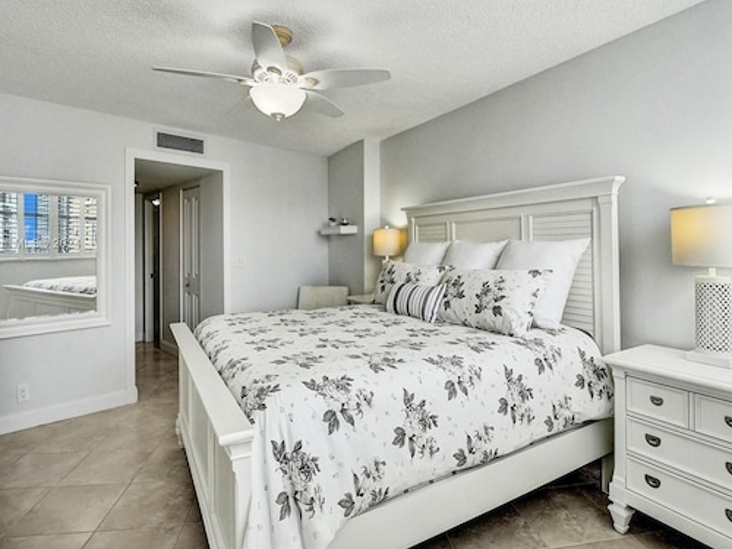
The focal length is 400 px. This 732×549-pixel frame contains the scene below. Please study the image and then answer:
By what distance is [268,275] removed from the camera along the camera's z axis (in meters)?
4.59

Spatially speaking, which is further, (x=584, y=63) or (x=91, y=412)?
(x=91, y=412)

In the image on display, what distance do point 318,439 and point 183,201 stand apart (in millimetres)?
4515

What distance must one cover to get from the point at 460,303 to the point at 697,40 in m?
1.86

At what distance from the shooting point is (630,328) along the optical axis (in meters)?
2.43

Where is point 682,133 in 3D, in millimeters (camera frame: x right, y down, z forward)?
(1695, -760, 2133)

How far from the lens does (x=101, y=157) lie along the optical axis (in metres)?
3.43

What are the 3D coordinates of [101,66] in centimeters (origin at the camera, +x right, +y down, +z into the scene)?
(-175, -138, 255)

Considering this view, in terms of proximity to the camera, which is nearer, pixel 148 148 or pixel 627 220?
pixel 627 220

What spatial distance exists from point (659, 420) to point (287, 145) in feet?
13.1

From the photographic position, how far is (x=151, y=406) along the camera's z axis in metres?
3.63

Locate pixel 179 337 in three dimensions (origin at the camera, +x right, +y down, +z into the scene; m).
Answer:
(-1.16, 0.38, 2.54)

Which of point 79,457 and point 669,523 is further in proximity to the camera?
point 79,457

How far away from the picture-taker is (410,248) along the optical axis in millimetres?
3518

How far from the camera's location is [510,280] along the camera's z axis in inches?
91.6

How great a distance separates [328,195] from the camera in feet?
16.4

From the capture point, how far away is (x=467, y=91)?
3088mm

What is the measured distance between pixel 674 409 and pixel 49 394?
416 cm

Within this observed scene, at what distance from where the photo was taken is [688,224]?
1.85 metres

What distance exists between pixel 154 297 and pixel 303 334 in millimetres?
4722

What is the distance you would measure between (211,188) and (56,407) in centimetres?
245

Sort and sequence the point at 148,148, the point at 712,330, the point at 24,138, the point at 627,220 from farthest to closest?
the point at 148,148 → the point at 24,138 → the point at 627,220 → the point at 712,330

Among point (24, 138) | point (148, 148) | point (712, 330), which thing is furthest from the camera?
point (148, 148)
